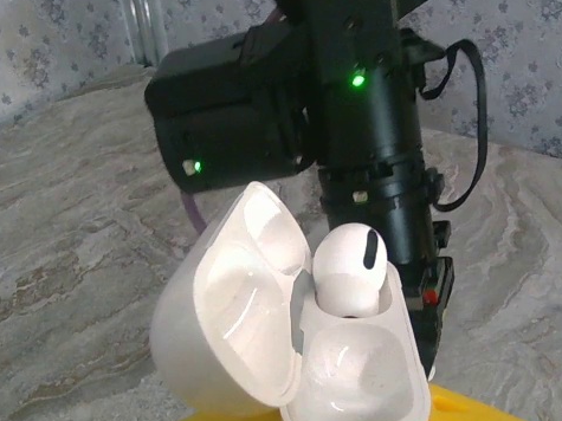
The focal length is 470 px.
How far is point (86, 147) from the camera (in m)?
0.529
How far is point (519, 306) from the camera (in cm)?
39.7
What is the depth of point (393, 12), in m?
0.161
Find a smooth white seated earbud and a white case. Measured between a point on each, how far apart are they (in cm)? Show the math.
Smooth white seated earbud: at (350, 264), depth ≈ 7.7 cm
White case: at (237, 313), depth ≈ 6.2 cm
Offset in the image plane ≈ 1.7 cm
Depth offset = 7.7 − 6.2 = 1.5 cm
Distance = √(offset in the image plane² + depth offset²) = √(1.7² + 1.5²) = 2.3 cm
